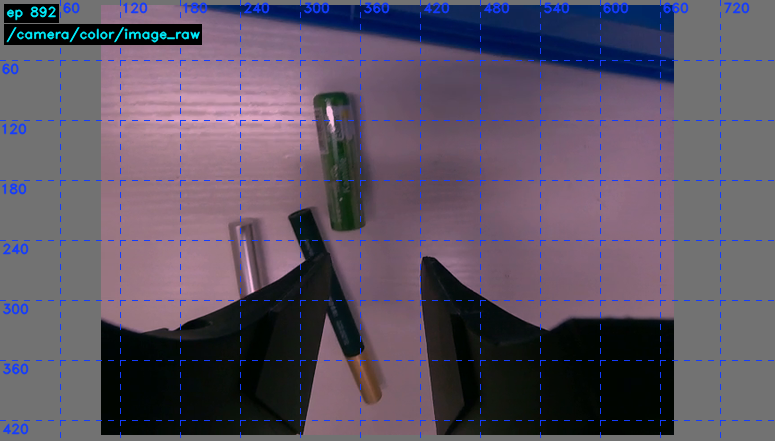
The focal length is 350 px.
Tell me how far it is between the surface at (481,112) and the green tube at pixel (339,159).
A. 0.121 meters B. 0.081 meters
B. 0.081 meters
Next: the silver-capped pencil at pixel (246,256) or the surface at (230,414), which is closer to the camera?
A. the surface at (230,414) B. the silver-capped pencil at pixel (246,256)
A. the surface at (230,414)
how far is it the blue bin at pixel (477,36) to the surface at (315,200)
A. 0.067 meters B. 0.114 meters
B. 0.114 meters
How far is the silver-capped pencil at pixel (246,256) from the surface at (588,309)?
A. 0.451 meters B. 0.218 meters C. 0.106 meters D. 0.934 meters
B. 0.218 meters
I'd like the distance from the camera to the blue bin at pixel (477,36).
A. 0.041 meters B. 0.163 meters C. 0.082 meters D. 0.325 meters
B. 0.163 meters
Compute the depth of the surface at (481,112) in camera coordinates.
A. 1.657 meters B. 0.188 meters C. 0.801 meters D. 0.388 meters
B. 0.188 meters
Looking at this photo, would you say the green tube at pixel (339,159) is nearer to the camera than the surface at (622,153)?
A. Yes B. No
A. Yes
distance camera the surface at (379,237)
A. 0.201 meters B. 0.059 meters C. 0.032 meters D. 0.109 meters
A. 0.201 meters
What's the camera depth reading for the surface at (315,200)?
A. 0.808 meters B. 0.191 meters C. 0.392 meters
B. 0.191 meters
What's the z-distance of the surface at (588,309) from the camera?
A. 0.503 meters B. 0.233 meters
B. 0.233 meters
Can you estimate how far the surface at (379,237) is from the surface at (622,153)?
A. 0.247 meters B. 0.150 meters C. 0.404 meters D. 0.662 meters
B. 0.150 meters
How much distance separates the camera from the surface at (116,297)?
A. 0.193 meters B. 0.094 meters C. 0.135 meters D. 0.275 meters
A. 0.193 meters
